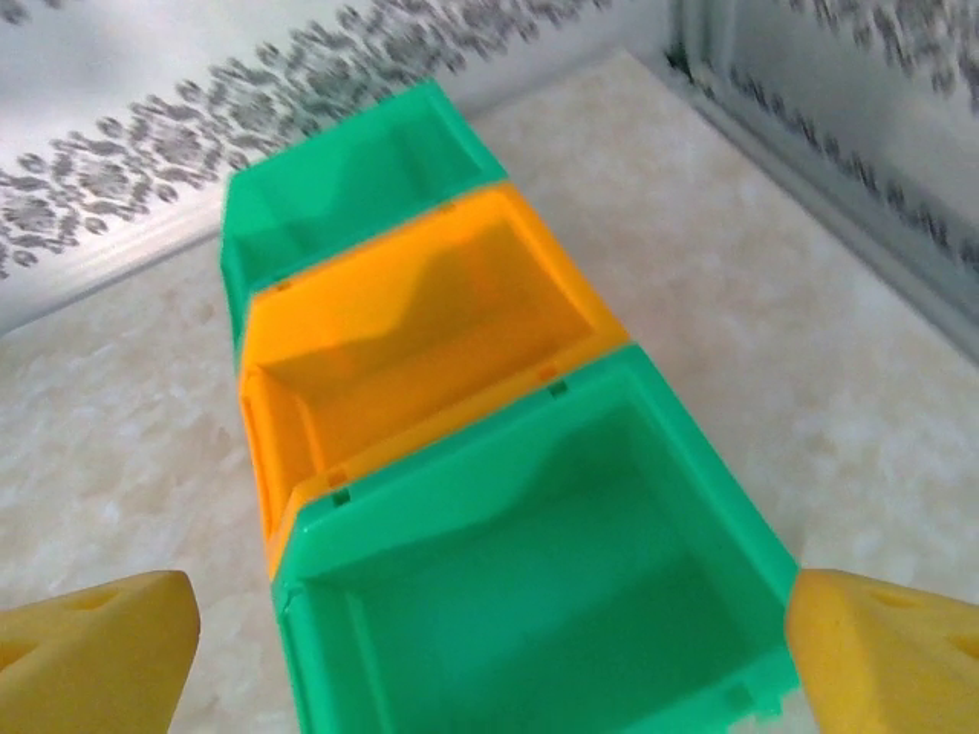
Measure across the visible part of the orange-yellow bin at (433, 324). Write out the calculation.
Physical span ≈ 17.8 cm
Opposite edges: (251, 446), (557, 243)
Span in the image = √((557 − 251)² + (446 − 243)²) = 367 px
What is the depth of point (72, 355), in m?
0.440
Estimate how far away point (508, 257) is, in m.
0.322
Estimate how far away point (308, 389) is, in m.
0.338
